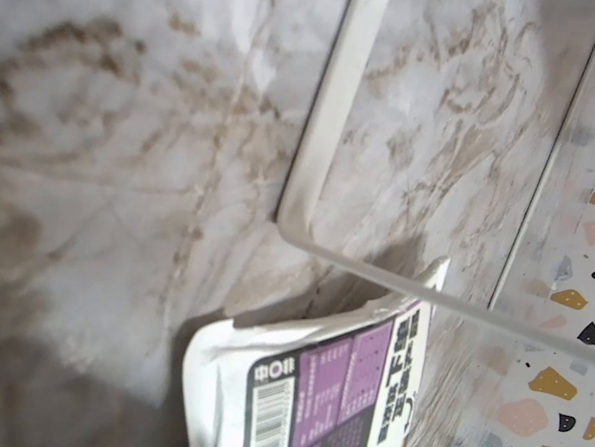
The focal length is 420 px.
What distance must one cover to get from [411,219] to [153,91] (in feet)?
0.387

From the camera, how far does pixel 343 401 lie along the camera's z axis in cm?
12.8

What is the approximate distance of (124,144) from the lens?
59mm

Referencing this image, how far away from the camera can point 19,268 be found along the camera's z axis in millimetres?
50

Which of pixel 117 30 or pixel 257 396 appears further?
pixel 257 396

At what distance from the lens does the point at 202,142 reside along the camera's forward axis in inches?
2.80

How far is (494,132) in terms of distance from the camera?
0.213 meters

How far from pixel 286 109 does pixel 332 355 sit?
0.062 m

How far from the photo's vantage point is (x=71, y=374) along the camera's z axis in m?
0.060

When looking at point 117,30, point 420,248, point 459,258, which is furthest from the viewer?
point 459,258

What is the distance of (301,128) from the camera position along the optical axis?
0.094m

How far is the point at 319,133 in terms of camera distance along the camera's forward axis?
0.096 metres

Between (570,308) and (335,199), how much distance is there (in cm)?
74.6

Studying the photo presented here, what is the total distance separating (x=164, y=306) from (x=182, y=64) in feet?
0.126

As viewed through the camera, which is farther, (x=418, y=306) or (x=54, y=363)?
(x=418, y=306)

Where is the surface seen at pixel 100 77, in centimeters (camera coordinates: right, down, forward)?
(-2.6, -1.8, 5.3)

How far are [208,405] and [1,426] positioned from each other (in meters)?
0.041

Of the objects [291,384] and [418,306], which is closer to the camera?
[291,384]

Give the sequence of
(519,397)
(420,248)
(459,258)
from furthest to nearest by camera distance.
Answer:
(519,397) → (459,258) → (420,248)

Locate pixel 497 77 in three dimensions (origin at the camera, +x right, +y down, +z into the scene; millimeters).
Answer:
(74, -52, 193)

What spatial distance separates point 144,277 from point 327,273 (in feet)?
0.207

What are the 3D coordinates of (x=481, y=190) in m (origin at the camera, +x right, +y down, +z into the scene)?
(0.081, -0.013, 0.225)

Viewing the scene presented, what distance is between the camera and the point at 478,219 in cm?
23.6
